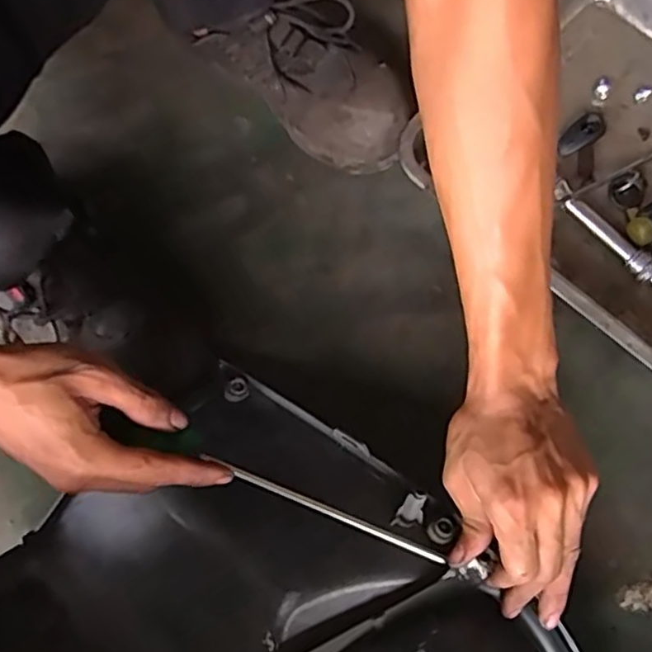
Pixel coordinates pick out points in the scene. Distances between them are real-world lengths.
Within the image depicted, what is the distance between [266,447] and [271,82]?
30.4 cm

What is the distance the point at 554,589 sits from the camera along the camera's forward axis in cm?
36.6

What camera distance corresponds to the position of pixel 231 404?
52.7cm

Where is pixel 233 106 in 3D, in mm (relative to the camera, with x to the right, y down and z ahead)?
(-79, -194, 634)

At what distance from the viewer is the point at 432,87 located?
351mm

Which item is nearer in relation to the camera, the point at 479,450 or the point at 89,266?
the point at 479,450

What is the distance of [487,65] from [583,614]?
1.272 ft

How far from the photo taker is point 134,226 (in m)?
0.610

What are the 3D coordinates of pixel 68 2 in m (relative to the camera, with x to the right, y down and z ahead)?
(-0.166, -0.211, 0.489)

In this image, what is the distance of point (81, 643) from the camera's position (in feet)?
1.519

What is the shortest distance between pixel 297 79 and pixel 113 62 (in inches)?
8.30

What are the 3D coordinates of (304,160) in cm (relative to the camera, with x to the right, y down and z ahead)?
(-1.4, -14.5, 61.2)

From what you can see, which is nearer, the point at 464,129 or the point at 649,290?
the point at 464,129

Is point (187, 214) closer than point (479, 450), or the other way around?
point (479, 450)

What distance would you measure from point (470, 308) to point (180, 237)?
318 mm

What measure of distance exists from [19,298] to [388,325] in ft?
0.917

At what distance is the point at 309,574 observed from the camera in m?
0.420

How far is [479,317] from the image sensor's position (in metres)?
0.376

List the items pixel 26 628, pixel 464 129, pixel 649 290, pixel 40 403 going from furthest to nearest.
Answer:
1. pixel 649 290
2. pixel 26 628
3. pixel 40 403
4. pixel 464 129

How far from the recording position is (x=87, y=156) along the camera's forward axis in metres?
0.638

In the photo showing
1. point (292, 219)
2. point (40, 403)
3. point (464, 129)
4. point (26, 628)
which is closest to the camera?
point (464, 129)

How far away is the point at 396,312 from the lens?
1.825 feet

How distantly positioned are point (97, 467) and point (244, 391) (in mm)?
156
